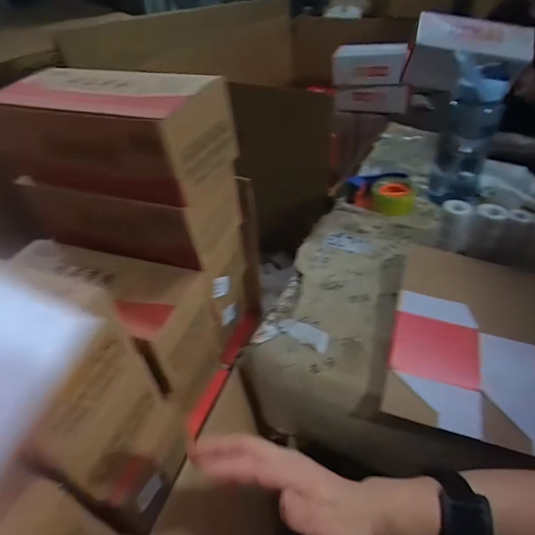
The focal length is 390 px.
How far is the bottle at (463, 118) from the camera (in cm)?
85.3
